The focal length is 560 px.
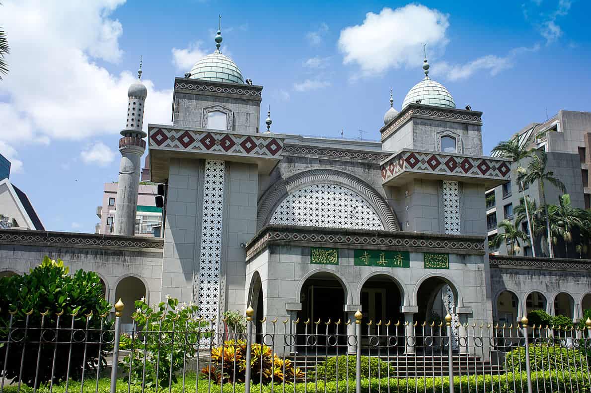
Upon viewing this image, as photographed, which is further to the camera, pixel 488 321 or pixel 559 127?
pixel 559 127

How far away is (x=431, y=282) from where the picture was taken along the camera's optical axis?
58.3ft

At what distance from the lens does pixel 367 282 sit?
19.4 metres

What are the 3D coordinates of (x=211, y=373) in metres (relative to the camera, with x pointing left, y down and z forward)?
(1.57, 3.33, 10.55)

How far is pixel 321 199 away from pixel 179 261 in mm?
5503

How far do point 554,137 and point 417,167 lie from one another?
2683 cm

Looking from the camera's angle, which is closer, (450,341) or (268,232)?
(450,341)

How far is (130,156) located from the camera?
29.4m

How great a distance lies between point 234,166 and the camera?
1849 cm

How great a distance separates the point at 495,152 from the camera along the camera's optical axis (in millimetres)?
36027

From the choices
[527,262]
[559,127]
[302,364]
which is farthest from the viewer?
[559,127]

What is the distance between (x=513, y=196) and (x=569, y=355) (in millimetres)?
32454

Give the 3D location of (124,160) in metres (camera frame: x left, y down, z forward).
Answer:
(8.94, -1.89, 29.46)

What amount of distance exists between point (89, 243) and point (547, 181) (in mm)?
32451

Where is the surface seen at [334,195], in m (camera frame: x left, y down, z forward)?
(-1.40, -0.03, 20.00)

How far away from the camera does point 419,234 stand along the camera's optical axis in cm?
1529

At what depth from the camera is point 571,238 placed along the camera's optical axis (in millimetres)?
37244

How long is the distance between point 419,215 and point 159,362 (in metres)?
12.7

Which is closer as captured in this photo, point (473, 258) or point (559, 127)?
point (473, 258)

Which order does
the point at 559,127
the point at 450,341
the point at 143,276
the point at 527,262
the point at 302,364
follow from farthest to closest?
the point at 559,127 → the point at 527,262 → the point at 143,276 → the point at 302,364 → the point at 450,341

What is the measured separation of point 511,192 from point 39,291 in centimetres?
3929

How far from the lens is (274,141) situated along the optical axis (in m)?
18.0

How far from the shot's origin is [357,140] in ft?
123
